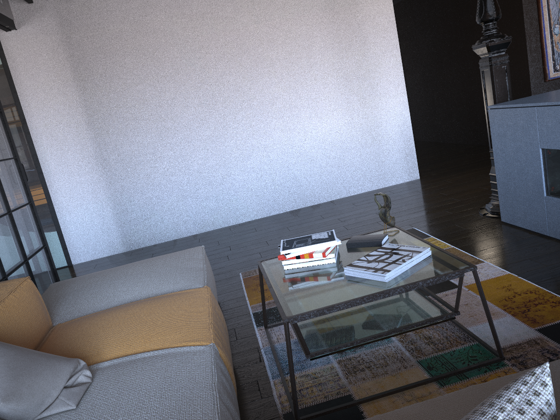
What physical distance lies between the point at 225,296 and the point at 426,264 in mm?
1645

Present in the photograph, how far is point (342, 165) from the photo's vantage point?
542 cm

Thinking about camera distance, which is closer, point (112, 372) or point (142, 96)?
point (112, 372)

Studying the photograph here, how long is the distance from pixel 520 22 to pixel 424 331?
4.77 meters

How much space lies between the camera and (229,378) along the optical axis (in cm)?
173

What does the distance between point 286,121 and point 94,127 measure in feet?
6.49

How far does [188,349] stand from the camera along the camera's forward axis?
5.68ft

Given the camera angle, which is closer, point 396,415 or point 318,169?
point 396,415

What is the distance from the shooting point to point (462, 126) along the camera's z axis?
23.9ft

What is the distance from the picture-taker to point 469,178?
5.07 metres

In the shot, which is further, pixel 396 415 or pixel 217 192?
pixel 217 192

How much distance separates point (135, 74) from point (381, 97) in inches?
103

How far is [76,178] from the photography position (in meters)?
4.97

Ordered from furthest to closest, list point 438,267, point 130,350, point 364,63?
point 364,63 > point 438,267 > point 130,350

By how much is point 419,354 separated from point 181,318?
1.01 metres

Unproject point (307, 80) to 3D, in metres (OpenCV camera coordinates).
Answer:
(0.30, -1.42, 5.19)

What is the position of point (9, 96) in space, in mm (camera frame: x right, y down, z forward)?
(-2655, -1143, 4752)

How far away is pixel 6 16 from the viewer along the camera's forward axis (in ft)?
14.6

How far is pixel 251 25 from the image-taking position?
4.99 meters

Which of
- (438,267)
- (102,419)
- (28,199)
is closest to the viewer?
(102,419)

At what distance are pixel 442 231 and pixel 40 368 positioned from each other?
289 cm

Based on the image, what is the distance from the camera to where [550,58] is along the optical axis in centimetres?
555

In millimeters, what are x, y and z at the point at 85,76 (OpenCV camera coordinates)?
(-1929, -1353, 4813)
